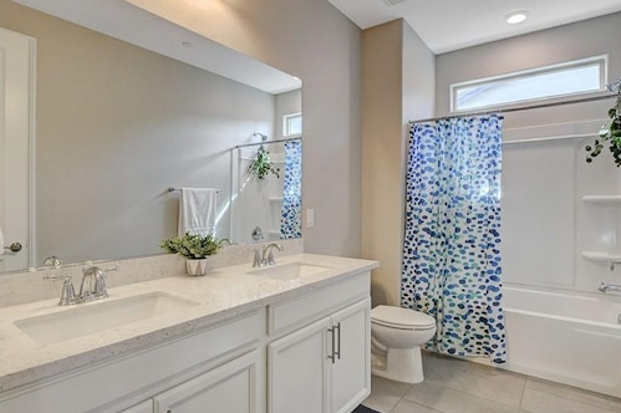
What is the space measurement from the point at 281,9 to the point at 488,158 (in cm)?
182

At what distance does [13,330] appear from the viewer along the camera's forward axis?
94cm

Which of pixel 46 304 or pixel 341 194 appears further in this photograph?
pixel 341 194

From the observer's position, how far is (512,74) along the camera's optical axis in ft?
10.6

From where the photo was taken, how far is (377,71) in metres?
2.92

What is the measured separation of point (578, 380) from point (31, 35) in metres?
3.43

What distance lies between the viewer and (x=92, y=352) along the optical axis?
2.73ft

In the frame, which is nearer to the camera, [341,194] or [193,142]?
[193,142]

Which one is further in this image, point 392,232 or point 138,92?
point 392,232

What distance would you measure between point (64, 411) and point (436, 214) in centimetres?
263

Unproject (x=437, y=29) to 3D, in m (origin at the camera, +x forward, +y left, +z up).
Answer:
(2.99, -1.04, 1.46)

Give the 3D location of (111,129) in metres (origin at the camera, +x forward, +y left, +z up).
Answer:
(1.41, 0.80, 0.31)

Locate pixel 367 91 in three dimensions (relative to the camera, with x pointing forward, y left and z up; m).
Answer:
(2.97, -0.47, 0.95)

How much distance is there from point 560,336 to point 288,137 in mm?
2253

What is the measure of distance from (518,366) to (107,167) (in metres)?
2.91

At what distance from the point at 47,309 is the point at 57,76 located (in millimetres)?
803

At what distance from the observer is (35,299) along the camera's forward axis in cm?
118

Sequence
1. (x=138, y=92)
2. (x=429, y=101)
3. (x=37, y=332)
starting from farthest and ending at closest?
(x=429, y=101) → (x=138, y=92) → (x=37, y=332)

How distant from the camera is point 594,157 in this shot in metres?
2.85

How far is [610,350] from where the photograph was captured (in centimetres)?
235

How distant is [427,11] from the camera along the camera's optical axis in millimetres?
2717

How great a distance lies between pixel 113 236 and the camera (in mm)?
1418

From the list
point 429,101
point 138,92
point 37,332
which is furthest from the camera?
point 429,101
